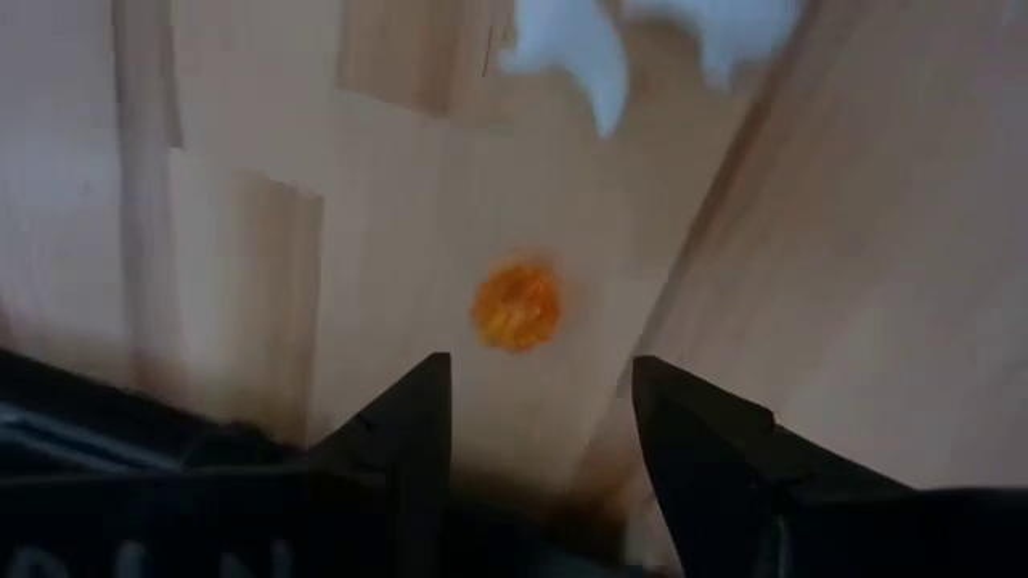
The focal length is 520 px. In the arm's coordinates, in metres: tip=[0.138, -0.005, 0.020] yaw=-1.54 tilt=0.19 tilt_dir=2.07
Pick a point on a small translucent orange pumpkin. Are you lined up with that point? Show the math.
Small translucent orange pumpkin: pixel (516, 310)
Spot straight below the gripper: (577, 311)
Gap right in the picture ≈ -0.015 m
Gap up in the picture ≈ 0.001 m
Picture right, in the arm's axes = (cos(yaw), sin(yaw)) = (cos(-1.54), sin(-1.54)) = (0.031, -1.000)
Picture up, in the arm's axes = (-sin(yaw), cos(yaw)) = (1.000, 0.031)
Move = gap right * picture right + gap up * picture up = -0.015 * (0.031, -1.000) + 0.001 * (1.000, 0.031) = (0.001, 0.015) m
Target = tip + move = (0.138, -0.005) + (0.001, 0.015) = (0.139, 0.010) m
Distance to move = sqrt(0.001^2 + 0.015^2) = 0.015 m
Lined up (within 0.02 m)? 0.015 < 0.02, so yes
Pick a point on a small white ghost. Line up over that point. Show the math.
Small white ghost: pixel (569, 40)
Spot straight below the gripper: (577, 311)
Gap right in the picture ≈ -0.003 m
Gap up in the picture ≈ 0.066 m
Picture right, in the arm's axes = (cos(yaw), sin(yaw)) = (cos(-1.54), sin(-1.54)) = (0.031, -1.000)
Picture up, in the arm's axes = (-sin(yaw), cos(yaw)) = (1.000, 0.031)
Move = gap right * picture right + gap up * picture up = -0.003 * (0.031, -1.000) + 0.066 * (1.000, 0.031) = (0.066, 0.005) m
Target = tip + move = (0.138, -0.005) + (0.066, 0.005) = (0.204, 0.000) m
Distance to move = sqrt(0.066^2 + 0.005^2) = 0.066 m
Lined up to begin with (within 0.02 m)? 0.066 >= 0.02, so no
